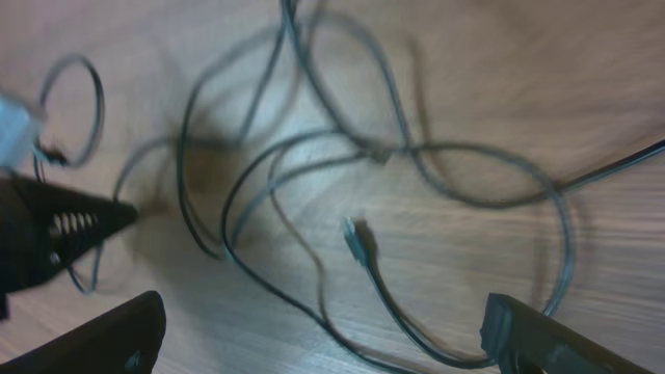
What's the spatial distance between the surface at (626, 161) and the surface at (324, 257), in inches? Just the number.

5.7

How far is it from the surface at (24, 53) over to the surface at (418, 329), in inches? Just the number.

19.6

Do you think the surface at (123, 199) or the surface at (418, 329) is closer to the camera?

surface at (418, 329)

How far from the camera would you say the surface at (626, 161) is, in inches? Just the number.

5.1

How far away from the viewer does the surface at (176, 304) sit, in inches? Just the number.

10.4

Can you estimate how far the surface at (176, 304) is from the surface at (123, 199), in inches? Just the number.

4.2

